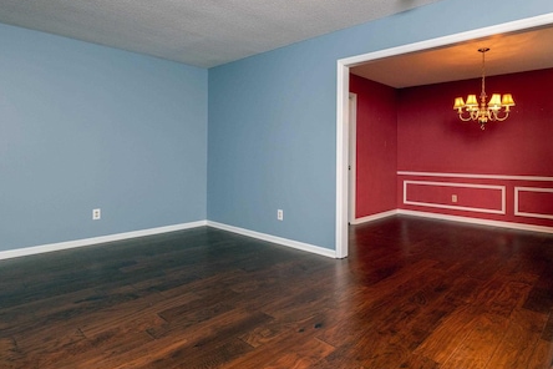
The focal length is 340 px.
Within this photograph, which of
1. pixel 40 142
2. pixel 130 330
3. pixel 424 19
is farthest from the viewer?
pixel 40 142

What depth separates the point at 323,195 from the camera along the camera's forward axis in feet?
12.4

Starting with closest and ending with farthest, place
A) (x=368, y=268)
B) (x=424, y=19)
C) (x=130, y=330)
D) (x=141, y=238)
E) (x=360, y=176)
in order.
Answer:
1. (x=130, y=330)
2. (x=424, y=19)
3. (x=368, y=268)
4. (x=141, y=238)
5. (x=360, y=176)

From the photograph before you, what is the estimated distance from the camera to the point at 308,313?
7.91 feet

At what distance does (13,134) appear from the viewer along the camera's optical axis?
12.2ft

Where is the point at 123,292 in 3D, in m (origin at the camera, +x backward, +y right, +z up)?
(-2.86, -1.21, -0.85)

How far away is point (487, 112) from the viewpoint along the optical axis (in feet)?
14.6

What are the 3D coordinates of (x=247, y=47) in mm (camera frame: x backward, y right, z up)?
(-4144, -359, 1722)

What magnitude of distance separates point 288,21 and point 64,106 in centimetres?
277

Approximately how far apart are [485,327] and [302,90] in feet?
9.40

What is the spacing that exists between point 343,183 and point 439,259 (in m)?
1.27

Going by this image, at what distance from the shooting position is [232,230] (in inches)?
195

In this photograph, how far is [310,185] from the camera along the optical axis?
3.91 meters

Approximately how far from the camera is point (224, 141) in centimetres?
501

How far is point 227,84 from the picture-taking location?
16.1 ft

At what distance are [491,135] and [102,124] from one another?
227 inches

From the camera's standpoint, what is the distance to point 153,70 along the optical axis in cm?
467

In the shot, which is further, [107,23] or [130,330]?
[107,23]

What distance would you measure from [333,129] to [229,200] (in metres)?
2.05

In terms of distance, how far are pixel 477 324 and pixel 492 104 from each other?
10.3 feet

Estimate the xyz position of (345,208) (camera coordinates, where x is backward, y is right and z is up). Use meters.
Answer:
(-3.68, 0.76, -0.25)

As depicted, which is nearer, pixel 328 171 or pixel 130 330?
pixel 130 330

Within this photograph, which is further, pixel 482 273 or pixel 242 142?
pixel 242 142
